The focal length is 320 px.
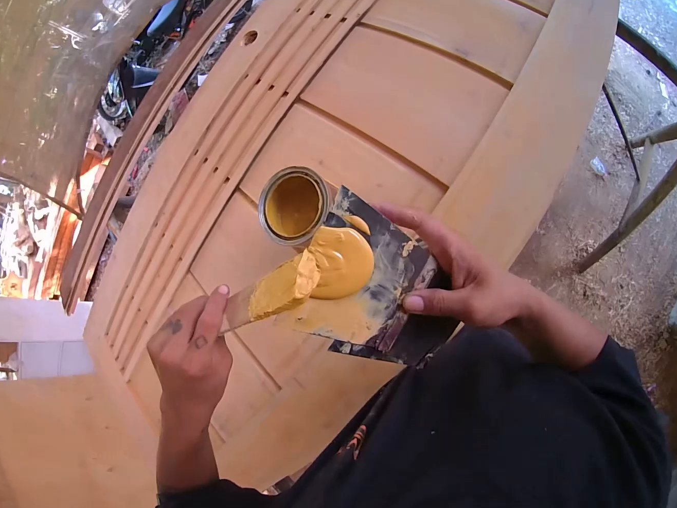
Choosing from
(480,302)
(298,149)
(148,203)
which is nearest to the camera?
(480,302)

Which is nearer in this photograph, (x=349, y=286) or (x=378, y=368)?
(x=349, y=286)

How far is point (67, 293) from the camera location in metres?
0.919

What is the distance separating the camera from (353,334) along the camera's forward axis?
0.824 feet

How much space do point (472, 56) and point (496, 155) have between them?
19.5cm

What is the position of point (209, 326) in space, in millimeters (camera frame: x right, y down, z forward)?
(-101, 59, 233)

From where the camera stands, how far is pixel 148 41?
238.3 cm

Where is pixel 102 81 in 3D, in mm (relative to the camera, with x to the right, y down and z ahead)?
(-1706, -1318, 1614)

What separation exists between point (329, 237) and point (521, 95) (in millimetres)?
419

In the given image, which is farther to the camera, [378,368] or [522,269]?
[522,269]

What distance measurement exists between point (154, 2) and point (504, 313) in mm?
2725

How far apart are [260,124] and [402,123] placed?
28.7 cm

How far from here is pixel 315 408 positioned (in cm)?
49.3

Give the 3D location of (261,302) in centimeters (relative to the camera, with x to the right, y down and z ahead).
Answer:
(-5.5, 3.5, 22.2)

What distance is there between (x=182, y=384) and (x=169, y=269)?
509 mm

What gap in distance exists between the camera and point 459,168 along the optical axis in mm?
445

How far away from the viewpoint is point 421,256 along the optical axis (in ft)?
0.798

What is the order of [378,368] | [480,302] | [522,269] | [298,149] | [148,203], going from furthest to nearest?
1. [522,269]
2. [148,203]
3. [298,149]
4. [378,368]
5. [480,302]

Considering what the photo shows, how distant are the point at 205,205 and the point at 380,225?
516mm

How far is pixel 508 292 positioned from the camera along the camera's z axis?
0.226m

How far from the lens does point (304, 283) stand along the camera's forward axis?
205mm

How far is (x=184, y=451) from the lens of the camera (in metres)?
0.262
